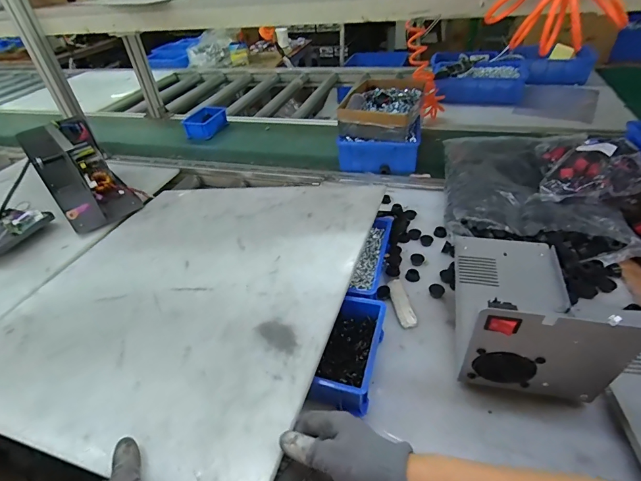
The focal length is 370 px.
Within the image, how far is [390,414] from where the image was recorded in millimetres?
468

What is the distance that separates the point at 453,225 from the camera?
27.15 inches

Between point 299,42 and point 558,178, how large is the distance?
190.2 centimetres

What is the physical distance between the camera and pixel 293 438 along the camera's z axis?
355 mm

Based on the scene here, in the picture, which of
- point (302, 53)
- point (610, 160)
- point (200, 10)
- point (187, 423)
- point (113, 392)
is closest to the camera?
point (187, 423)

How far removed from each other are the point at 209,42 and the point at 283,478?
2.218 m

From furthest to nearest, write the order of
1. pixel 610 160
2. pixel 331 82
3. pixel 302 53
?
pixel 302 53 → pixel 331 82 → pixel 610 160

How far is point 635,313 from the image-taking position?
0.542 m

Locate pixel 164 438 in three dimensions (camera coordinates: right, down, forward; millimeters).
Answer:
(-168, 213, 396)

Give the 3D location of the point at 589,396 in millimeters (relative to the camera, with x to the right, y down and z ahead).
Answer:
(320, 185, 437)

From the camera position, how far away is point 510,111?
1161mm

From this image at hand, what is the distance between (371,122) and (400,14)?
0.788 feet

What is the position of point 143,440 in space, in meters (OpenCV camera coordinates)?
(-0.191, 0.216, 0.397)

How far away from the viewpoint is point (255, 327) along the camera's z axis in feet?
1.612

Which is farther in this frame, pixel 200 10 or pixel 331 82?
pixel 331 82

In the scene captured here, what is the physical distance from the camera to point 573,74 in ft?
3.865

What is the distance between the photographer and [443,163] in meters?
0.912

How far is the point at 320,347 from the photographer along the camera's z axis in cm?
45.0

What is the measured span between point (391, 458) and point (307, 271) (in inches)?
11.92

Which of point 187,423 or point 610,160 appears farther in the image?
point 610,160

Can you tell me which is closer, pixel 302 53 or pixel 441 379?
pixel 441 379

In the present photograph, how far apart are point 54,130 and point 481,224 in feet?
3.171

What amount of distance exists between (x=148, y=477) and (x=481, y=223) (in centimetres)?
62.4
